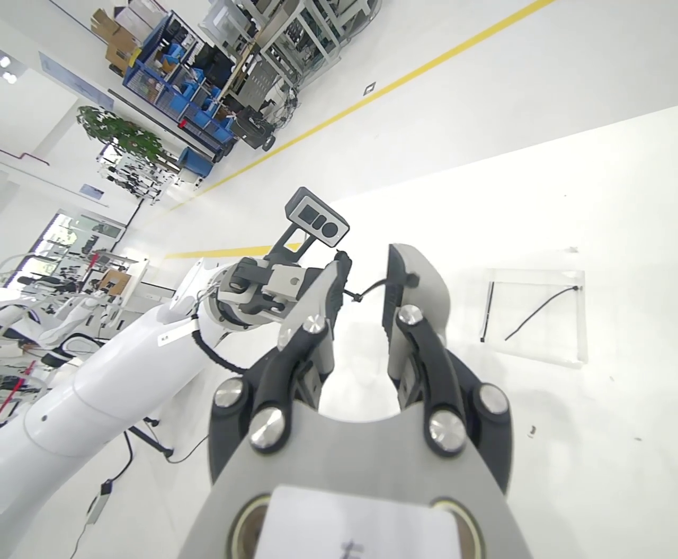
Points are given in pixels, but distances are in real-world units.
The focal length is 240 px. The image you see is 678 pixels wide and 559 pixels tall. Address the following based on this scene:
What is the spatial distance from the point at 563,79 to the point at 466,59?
75.3 cm

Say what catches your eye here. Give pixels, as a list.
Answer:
- thin black zip tie [371, 288]
- clear shallow tray [535, 350]

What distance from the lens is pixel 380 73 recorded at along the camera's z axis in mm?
2270

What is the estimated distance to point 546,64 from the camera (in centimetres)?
126.5

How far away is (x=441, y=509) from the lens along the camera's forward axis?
4.7 centimetres

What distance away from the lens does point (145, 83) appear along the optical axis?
11.869ft

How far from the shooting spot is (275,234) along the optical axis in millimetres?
2250

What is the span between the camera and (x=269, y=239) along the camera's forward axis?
89.40 inches

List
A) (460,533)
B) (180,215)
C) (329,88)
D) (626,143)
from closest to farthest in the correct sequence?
(460,533) < (626,143) < (329,88) < (180,215)

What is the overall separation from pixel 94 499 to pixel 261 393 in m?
3.94

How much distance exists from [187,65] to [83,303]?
151.38 inches

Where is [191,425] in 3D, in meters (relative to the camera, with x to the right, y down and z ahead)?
(-1.284, 1.254, 1.805)

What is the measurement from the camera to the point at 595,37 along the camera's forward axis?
1.16m

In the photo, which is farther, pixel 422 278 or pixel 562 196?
pixel 562 196

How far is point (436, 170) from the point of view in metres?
1.41

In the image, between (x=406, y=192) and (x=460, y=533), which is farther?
(x=406, y=192)

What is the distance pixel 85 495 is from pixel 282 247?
4.15m

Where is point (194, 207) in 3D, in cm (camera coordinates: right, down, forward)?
(-306.3, -99.5, 436.1)
